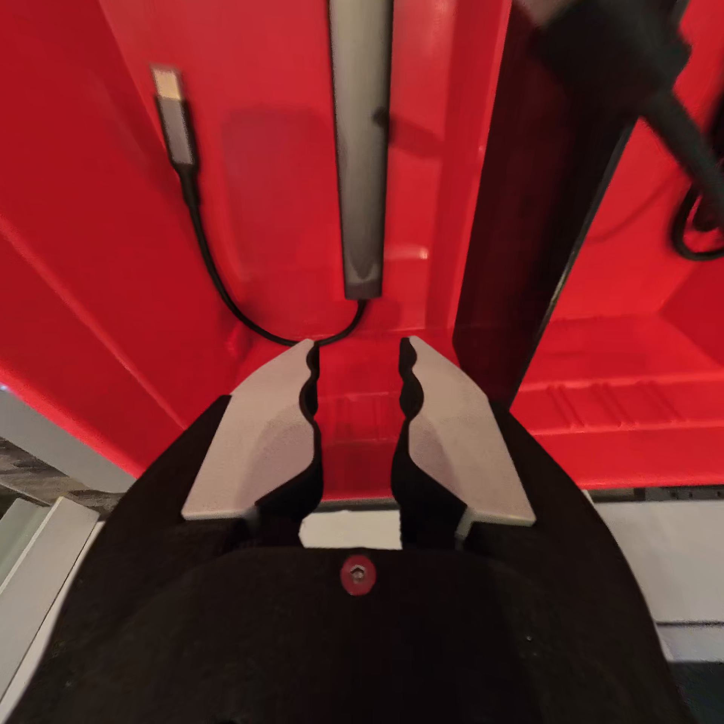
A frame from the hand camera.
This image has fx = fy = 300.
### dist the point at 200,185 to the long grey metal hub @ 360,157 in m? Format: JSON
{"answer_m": 0.074}

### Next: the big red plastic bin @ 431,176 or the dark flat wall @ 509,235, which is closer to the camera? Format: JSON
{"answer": "dark flat wall"}

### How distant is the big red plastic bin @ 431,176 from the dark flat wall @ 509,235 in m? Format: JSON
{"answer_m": 0.053}

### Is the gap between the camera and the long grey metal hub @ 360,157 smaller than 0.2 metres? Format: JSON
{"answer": true}

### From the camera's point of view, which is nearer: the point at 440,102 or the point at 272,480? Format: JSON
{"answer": "point at 272,480"}

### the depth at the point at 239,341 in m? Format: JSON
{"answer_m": 0.184}

